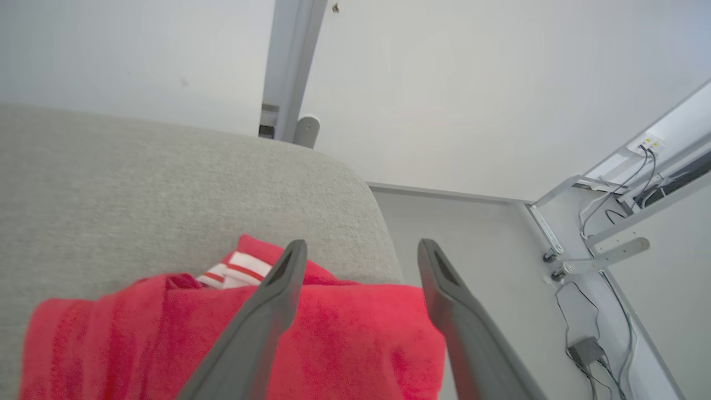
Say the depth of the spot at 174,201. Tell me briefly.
It's about 22.0 centimeters away.

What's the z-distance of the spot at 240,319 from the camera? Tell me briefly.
Approximately 7.0 centimeters.

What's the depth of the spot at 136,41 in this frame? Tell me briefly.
Close to 30.1 centimeters.

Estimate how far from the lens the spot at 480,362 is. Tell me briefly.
Somewhere near 6.3 centimeters.

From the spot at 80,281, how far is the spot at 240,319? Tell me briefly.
About 16.6 centimeters, straight-line.

